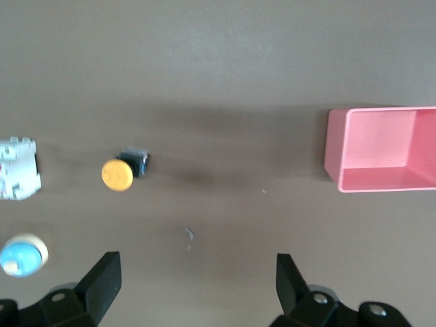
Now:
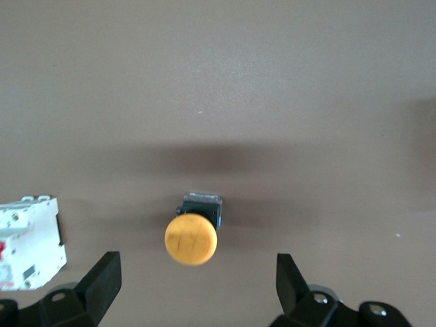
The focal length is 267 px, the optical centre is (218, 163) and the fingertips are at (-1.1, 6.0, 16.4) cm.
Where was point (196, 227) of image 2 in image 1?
[120, 168]
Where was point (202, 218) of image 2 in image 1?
[124, 164]
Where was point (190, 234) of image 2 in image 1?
[116, 171]
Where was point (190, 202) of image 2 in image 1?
[126, 154]
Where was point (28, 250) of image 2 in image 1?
[15, 173]
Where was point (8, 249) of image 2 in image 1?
[3, 170]
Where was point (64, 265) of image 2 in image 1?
[39, 189]
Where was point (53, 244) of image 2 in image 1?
[32, 172]
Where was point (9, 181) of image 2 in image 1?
[0, 125]
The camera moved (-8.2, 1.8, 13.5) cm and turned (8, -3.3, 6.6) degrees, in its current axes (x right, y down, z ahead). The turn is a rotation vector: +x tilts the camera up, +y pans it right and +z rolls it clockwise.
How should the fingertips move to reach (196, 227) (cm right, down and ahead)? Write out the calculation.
In image 1: (120, 168)
Lens distortion: small
Corrected for the turn = (120, 168) rotated by (-8, 3.3, -6.6) degrees = (139, 215)
Disparity in x = 139 - 196 = -57 px
Pixels from centre = 139 - 218 = -79 px
Depth = (focal length * move right - pixels from centre * move ahead) / disparity = (267 * (-8.2) - (-79) * 13.5) / (-57) = (-2189.4 - (-1066.5)) / (-57) = -1122.9 / (-57) = 19.7 cm
Right of the camera = (x - centre x) * depth / focal length = (196 - 218) * 19.7 / 267 = -1.6 cm
Down from the camera = (y - centre y) * depth / focal length = (227 - 163) * 19.7 / 267 = 4.7 cm
Offset = (right, down, depth) - fingertips = (-1.6, 4.7, 19.7) - (-1.1, 6.0, 16.4) = (-0.5, -1.3, 3.3) cm
Between the fingers? no
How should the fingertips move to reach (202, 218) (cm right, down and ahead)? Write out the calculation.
In image 1: (124, 164)
Lens distortion: small
Corrected for the turn = (124, 164) rotated by (-8, 3.3, -6.6) degrees = (143, 211)
Disparity in x = 143 - 202 = -59 px
Pixels from centre = 143 - 218 = -75 px
Depth = (focal length * move right - pixels from centre * move ahead) / disparity = (267 * (-8.2) - (-75) * 13.5) / (-59) = (-2189.4 - (-1012.5)) / (-59) = -1176.9 / (-59) = 19.9 cm
Right of the camera = (x - centre x) * depth / focal length = (202 - 218) * 19.9 / 267 = -1.2 cm
Down from the camera = (y - centre y) * depth / focal length = (218 - 163) * 19.9 / 267 = 4.1 cm
Offset = (right, down, depth) - fingertips = (-1.2, 4.1, 19.9) - (-1.1, 6.0, 16.4) = (-0.1, -1.9, 3.5) cm
Between the fingers? no
